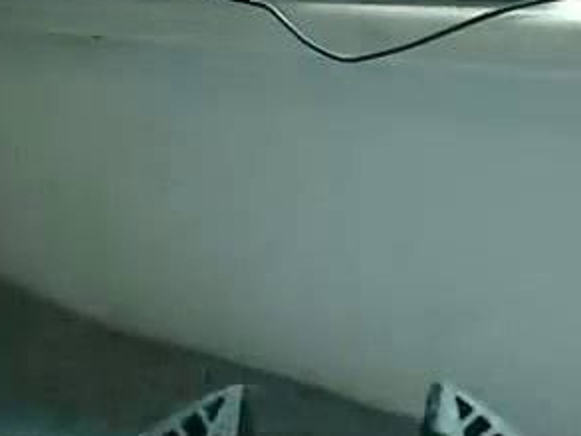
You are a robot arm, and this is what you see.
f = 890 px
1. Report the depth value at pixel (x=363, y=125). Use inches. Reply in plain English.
Seen from the camera, pixel (x=363, y=125) lies at a depth of 18.9 in.
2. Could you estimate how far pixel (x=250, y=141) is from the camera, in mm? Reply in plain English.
From the lens, pixel (x=250, y=141) is about 532 mm away.
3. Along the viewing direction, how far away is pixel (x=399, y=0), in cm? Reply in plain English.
The estimated depth of pixel (x=399, y=0) from the camera is 41.0 cm.
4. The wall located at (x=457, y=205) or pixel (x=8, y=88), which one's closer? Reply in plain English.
Between pixel (x=8, y=88) and the wall located at (x=457, y=205), the one more in the foreground is the wall located at (x=457, y=205).
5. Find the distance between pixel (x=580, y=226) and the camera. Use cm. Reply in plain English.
The depth of pixel (x=580, y=226) is 43.9 cm.
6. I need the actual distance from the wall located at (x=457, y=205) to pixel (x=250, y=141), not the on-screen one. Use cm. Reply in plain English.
The 3D distance between the wall located at (x=457, y=205) and pixel (x=250, y=141) comes to 13.3 cm.
